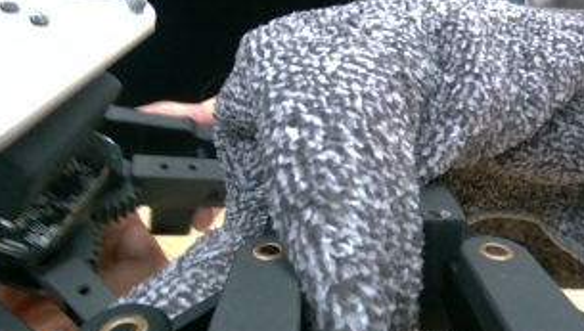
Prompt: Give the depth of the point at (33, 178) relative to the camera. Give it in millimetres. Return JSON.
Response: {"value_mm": 95}

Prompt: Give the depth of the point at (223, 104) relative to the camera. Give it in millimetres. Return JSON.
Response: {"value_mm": 93}

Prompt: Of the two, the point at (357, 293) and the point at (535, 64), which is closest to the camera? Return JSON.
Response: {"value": "point at (357, 293)"}

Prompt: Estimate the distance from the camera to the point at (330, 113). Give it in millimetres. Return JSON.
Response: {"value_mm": 74}

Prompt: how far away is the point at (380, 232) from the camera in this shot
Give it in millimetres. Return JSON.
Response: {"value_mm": 68}

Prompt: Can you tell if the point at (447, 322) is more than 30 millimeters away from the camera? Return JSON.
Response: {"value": true}

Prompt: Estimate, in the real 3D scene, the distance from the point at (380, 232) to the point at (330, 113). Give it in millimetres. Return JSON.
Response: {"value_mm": 23}

